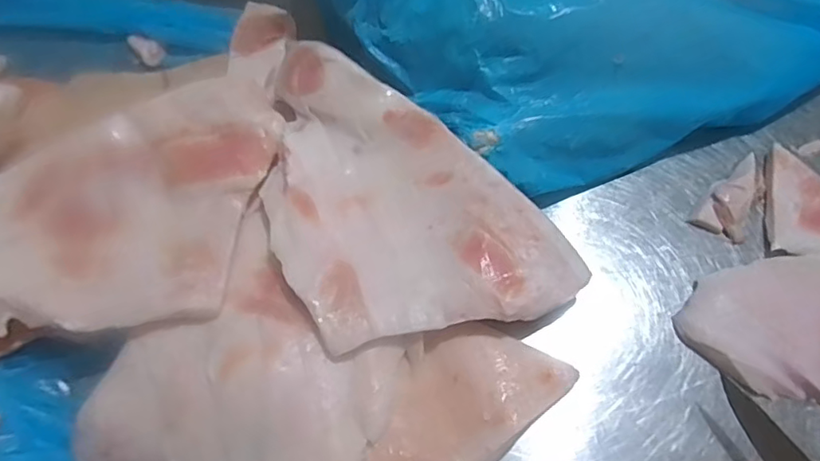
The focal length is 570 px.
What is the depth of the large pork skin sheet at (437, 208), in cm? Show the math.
Endpoints: (289, 43), (573, 300)
True span ≈ 37.1 cm
Span in pixels = sqrt((573 - 289)^2 + (300 - 43)^2) = 383 px
Depth = focal length * true span / span in pixels = 570 * 37.1 / 383 = 55.2 cm
